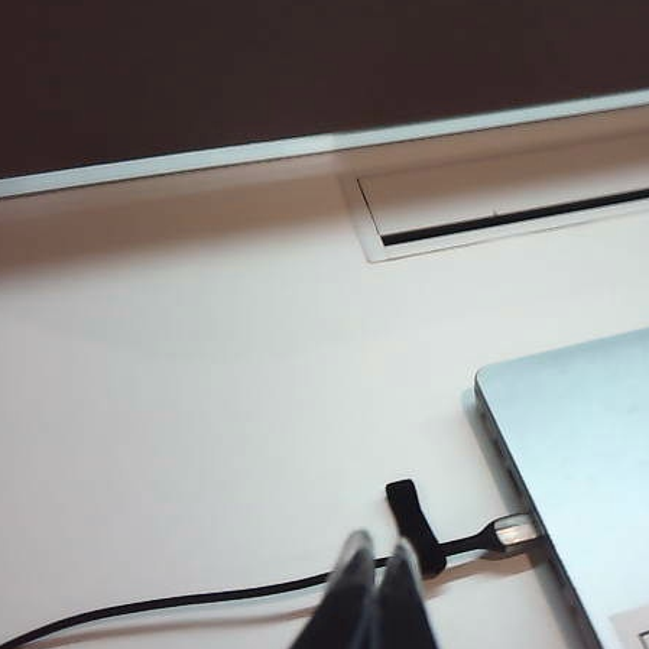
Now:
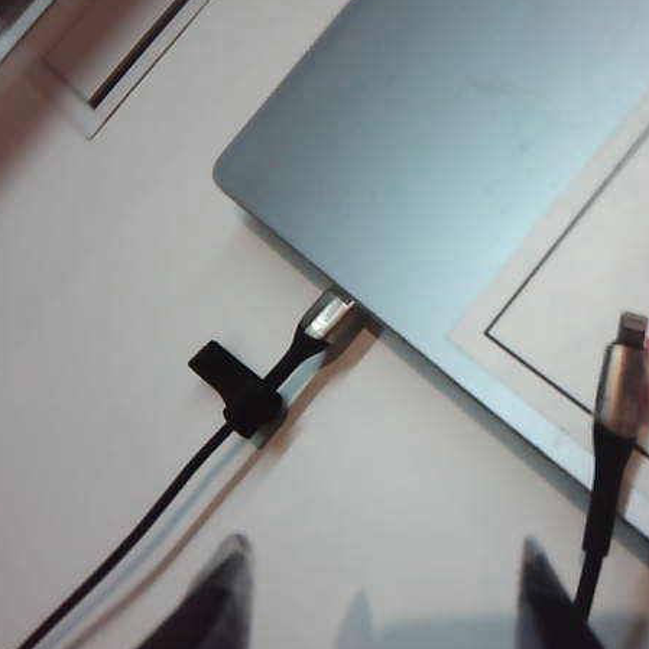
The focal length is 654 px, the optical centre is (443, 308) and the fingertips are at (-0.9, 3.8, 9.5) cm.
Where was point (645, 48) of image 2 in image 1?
out of view
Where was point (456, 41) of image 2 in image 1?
out of view
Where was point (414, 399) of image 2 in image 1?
[542, 634]
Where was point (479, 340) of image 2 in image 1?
[633, 637]
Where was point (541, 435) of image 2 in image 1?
out of view
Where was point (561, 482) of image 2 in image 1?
out of view
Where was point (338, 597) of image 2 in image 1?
out of view
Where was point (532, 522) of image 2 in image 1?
out of view
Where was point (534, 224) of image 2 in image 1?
out of view
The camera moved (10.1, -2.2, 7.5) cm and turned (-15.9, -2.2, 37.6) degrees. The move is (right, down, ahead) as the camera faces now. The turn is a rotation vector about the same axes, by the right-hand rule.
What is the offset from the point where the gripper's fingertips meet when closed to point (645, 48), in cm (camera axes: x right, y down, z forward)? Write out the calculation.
Same point in image 1: out of view, so can't triangulate
Estimated depth ≈ 18.2 cm
Right of the camera = (x − centre x) × depth / focal length = (645 − 443) × 18.2 / 654 = 5.6 cm
Down from the camera = (y − centre y) × depth / focal length = (48 − 308) × 18.2 / 654 = -7.2 cm
From the fingertips = (right, down, depth) − fingertips = (5.6, -7.2, 18.2) − (-0.9, 3.8, 9.5) = (6.5, -11.0, 8.7) cm
Between the fingers? no
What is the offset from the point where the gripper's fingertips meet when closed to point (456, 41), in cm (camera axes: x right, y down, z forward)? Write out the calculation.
Same point in image 1: out of view, so can't triangulate
Estimated depth ≈ 21.6 cm
Right of the camera = (x − centre x) × depth / focal length = (456 − 443) × 21.6 / 654 = 0.4 cm
Down from the camera = (y − centre y) × depth / focal length = (41 − 308) × 21.6 / 654 = -8.8 cm
From the fingertips = (right, down, depth) − fingertips = (0.4, -8.8, 21.6) − (-0.9, 3.8, 9.5) = (1.3, -12.6, 12.1) cm
Between the fingers? no
